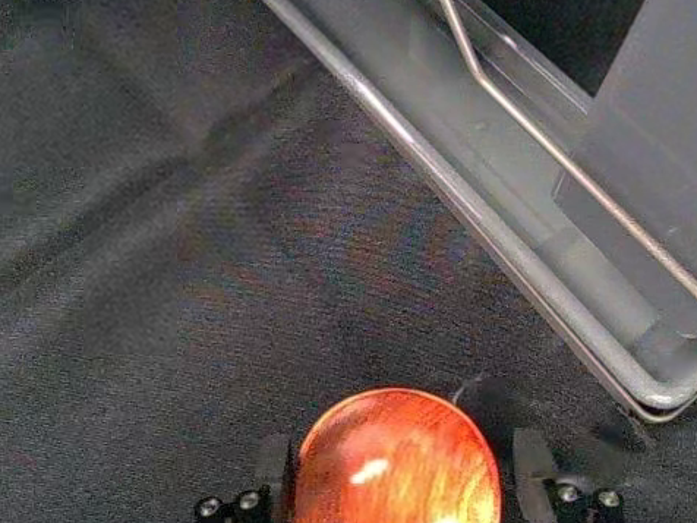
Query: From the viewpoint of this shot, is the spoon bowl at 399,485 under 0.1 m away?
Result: no
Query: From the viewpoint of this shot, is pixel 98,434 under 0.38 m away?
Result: yes
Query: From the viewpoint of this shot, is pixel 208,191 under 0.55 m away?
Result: yes
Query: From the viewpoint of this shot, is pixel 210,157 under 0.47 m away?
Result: yes
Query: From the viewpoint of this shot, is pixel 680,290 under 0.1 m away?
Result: no
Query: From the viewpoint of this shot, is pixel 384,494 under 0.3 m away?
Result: yes
